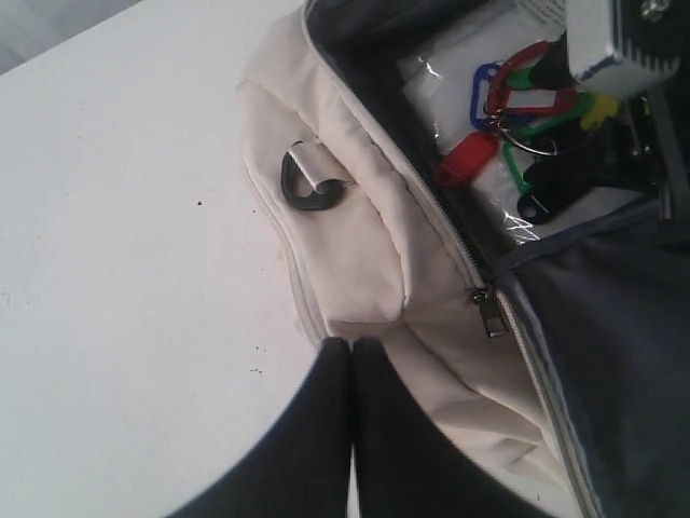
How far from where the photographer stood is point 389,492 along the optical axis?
0.064 meters

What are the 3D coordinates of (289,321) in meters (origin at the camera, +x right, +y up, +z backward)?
(-0.041, -0.065, -0.403)

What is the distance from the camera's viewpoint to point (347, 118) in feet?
0.927

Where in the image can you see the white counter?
(129,216)

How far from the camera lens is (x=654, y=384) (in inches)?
9.75

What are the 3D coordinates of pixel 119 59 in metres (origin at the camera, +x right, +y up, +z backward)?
(-0.241, 0.188, -0.575)

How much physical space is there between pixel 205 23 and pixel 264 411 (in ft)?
1.330

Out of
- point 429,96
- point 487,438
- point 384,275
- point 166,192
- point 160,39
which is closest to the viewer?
point 384,275

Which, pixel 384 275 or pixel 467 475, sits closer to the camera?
pixel 467 475

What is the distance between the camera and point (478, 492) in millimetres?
64

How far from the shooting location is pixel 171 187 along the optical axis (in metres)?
0.487

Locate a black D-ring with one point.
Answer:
(311, 183)

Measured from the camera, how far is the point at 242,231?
17.63 inches

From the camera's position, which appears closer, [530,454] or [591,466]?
[591,466]

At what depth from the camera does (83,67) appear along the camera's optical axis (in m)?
0.586

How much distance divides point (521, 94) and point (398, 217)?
0.472 feet

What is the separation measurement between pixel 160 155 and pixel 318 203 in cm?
27.9

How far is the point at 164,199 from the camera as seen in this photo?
484 millimetres

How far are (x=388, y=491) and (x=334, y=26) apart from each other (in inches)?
12.72
